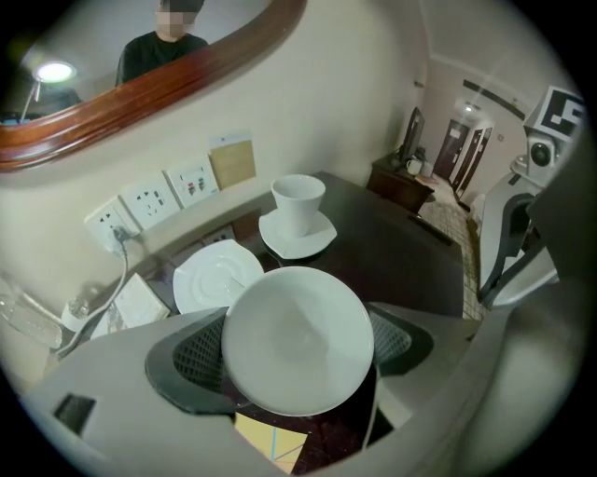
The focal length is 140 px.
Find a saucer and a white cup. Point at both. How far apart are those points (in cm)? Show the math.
Saucer: at (201, 279), depth ≈ 19.7 cm
White cup: at (297, 194), depth ≈ 25.6 cm
Gap in the image plane ≈ 21.2 cm
Depth gap = 25.6 - 19.7 = 5.9 cm
Total distance = √(gap in the image plane² + depth gap²) = √(21.2² + 5.9²) = 22.0 cm
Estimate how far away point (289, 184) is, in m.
0.244
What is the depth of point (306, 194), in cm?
25.2
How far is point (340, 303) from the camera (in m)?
0.095
